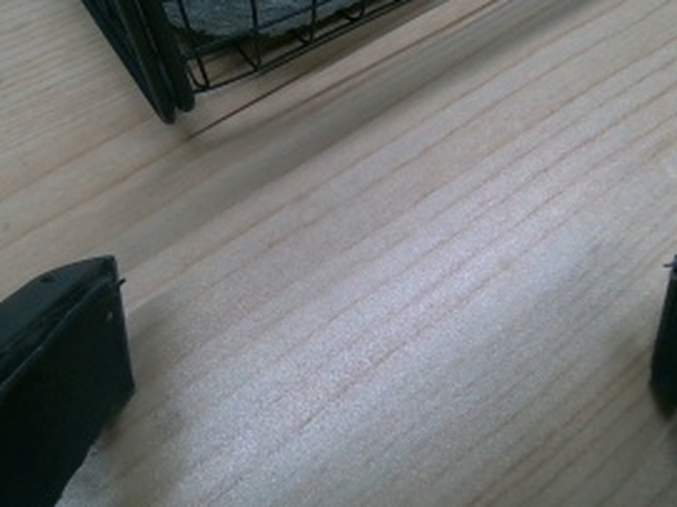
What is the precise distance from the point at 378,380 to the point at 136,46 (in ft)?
0.242

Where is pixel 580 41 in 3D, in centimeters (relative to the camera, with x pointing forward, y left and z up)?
(13.4, -6.0, 5.3)

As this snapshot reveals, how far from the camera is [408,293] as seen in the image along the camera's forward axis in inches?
4.14

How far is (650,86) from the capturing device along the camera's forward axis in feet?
0.418

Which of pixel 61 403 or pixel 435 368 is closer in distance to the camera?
pixel 61 403

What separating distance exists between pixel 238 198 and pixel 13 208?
1.89 inches

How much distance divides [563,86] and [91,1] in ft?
0.381

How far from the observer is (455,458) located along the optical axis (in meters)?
0.092

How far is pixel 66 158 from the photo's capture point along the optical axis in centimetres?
11.9

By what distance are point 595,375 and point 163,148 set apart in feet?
0.326

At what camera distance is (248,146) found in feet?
0.396

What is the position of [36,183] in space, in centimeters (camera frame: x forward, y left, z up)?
(11.6, 6.6, 1.5)

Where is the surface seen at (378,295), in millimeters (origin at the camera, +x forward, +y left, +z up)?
(105, -8, -8)

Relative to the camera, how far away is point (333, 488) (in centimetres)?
9.0

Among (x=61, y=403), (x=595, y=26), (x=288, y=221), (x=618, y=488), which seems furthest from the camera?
(x=595, y=26)

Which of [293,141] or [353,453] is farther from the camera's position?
[293,141]

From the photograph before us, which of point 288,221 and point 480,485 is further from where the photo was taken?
point 288,221

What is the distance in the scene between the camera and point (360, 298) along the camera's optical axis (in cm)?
10.5

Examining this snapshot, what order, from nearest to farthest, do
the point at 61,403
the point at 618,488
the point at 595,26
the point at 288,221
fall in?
the point at 61,403, the point at 618,488, the point at 288,221, the point at 595,26

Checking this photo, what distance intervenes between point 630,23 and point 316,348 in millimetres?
115

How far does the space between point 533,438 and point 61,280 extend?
0.079m

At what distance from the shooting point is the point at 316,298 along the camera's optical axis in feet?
0.344

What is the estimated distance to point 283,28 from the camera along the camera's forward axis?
0.404 feet
